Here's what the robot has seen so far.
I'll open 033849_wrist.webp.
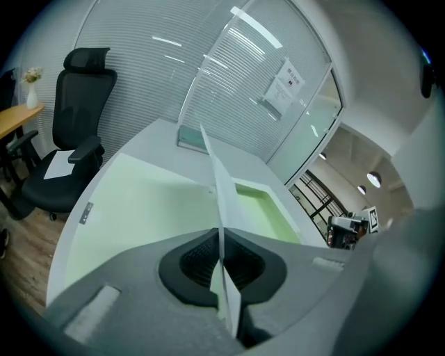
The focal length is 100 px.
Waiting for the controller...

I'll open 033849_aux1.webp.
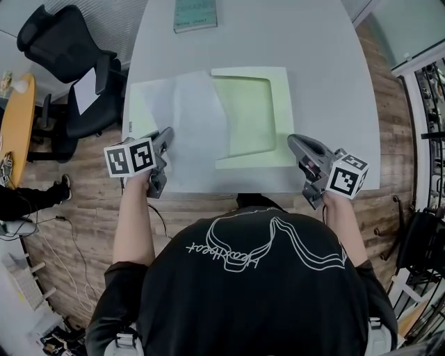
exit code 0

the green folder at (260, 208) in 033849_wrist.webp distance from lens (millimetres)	385
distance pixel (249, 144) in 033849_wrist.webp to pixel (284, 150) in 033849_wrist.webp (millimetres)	590
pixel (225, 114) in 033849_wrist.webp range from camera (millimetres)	794
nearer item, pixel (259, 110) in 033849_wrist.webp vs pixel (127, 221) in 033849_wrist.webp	pixel (127, 221) in 033849_wrist.webp
